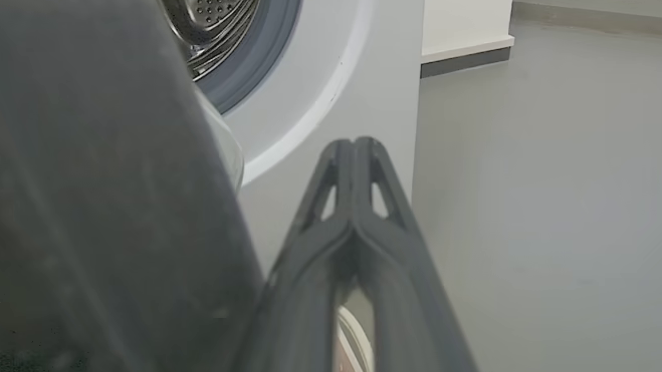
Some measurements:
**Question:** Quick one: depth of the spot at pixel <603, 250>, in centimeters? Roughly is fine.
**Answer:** around 79 centimeters

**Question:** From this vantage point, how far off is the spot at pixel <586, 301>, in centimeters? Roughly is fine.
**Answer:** around 71 centimeters

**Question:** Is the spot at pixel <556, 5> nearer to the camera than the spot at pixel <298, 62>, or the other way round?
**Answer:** the spot at pixel <298, 62>

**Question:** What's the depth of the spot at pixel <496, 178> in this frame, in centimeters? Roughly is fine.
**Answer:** around 94 centimeters

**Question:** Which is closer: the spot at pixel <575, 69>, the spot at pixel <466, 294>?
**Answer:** the spot at pixel <466, 294>

